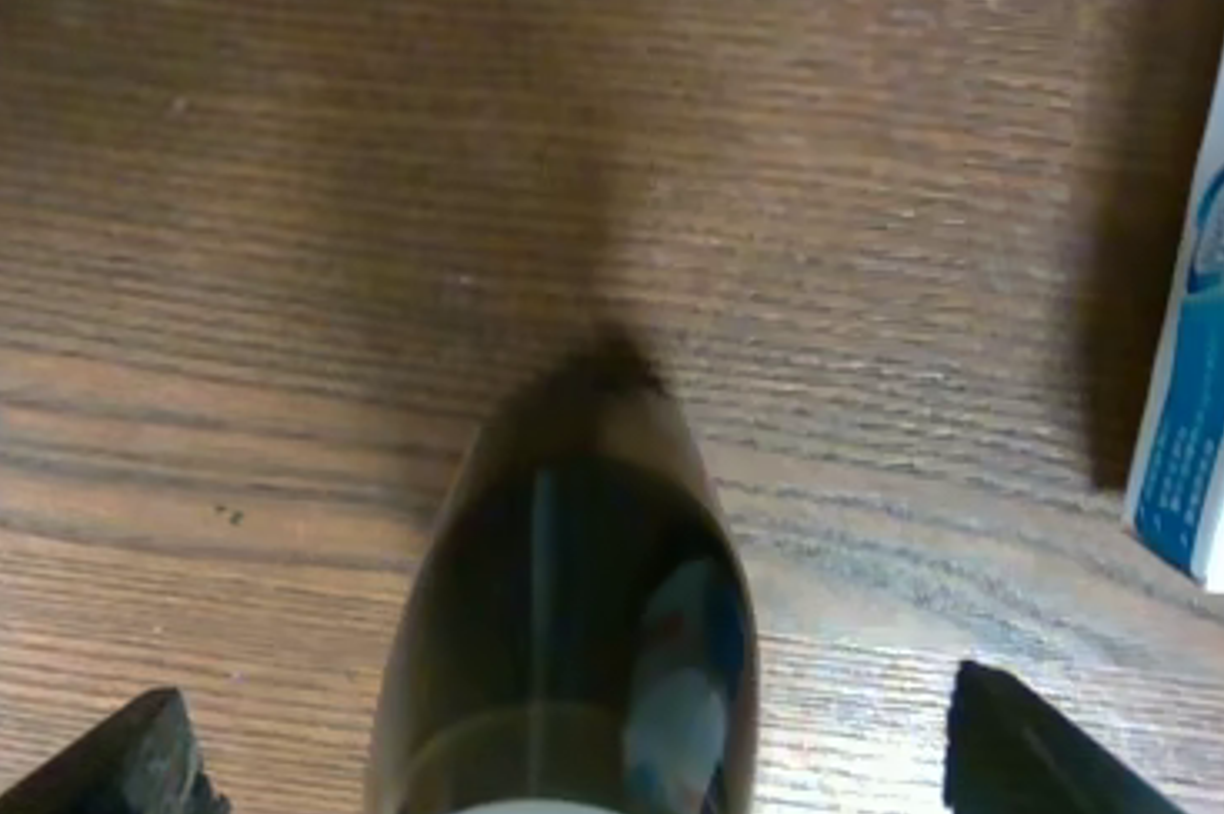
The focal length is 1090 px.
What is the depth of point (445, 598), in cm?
9.3
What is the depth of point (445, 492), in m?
0.161
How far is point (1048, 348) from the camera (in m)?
0.152
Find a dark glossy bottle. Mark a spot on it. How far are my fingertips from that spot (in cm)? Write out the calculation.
Where the fingertips would meet: at (525, 751), depth ≈ 9.5 cm
Dark glossy bottle: at (571, 688), depth ≈ 7.9 cm
Ahead = object depth − fingertip depth = 7.9 − 9.5 = -1.6 cm
Right of the fingertips ≈ 0.3 cm
Down from the fingertips ≈ -1.0 cm
Total distance = √(ahead² + right² + down²) = √((-1.6)² + 0.3² + (-1.0)²) = 1.9 cm
